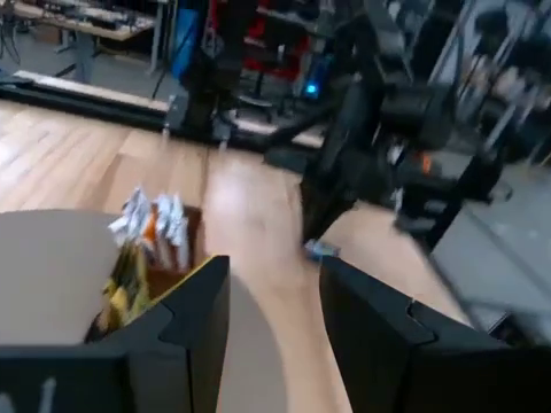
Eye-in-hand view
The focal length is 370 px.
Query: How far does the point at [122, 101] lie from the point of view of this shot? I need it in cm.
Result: About 71.6 cm.
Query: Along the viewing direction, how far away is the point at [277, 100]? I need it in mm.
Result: Roughly 3663 mm.
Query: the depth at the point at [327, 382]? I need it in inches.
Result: Approximately 12.6 in.
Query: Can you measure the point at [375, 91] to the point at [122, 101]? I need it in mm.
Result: ~511 mm
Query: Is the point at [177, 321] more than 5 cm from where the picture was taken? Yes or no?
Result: Yes
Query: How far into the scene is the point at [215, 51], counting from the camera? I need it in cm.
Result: 60.0 cm.
